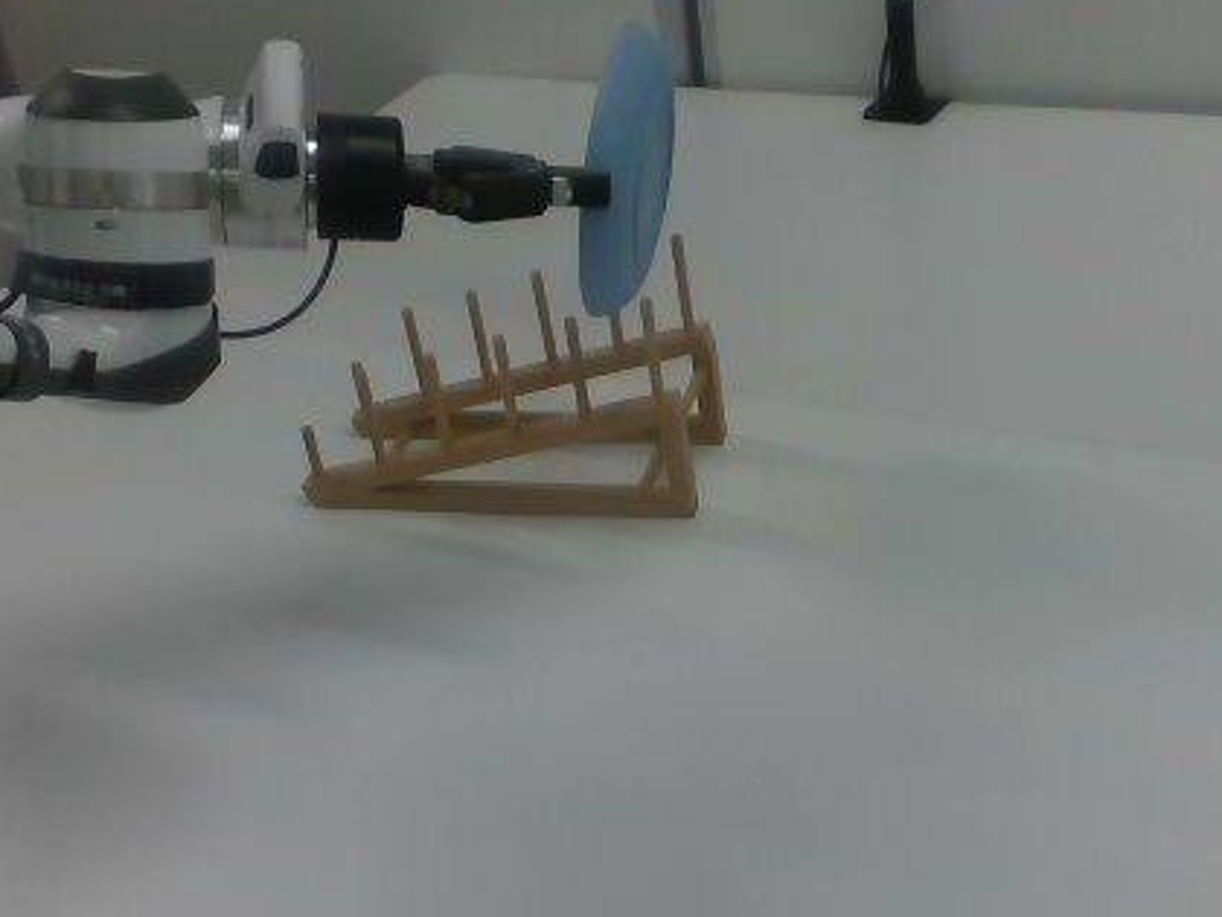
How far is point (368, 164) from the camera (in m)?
1.03
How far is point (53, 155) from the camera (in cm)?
91.3
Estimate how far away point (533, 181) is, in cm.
105.4
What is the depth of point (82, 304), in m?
0.92
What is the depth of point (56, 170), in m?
0.91
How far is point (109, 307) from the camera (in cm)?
92.5
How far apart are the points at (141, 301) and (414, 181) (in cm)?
18.6
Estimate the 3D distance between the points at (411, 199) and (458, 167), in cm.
3.9
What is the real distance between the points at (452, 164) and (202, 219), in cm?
16.4
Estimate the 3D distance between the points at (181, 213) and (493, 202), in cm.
18.7
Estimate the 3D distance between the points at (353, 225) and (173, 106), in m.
0.14
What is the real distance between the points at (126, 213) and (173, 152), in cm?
4.1
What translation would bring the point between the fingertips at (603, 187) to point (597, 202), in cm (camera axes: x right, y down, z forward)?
-0.3, 1.0, -0.7
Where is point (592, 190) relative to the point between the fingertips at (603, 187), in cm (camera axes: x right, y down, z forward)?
-0.7, 0.5, -1.7
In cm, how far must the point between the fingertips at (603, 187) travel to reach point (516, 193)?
5.4
